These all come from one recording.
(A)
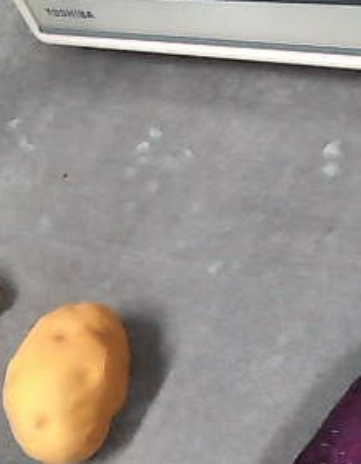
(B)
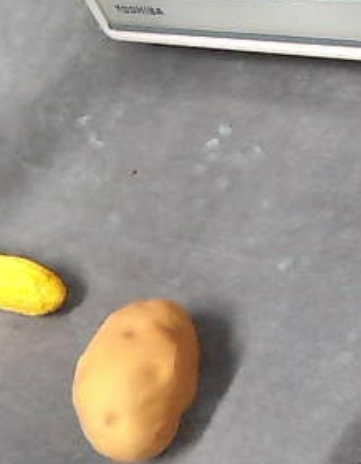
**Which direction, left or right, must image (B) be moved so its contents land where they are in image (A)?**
left

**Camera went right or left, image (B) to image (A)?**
right

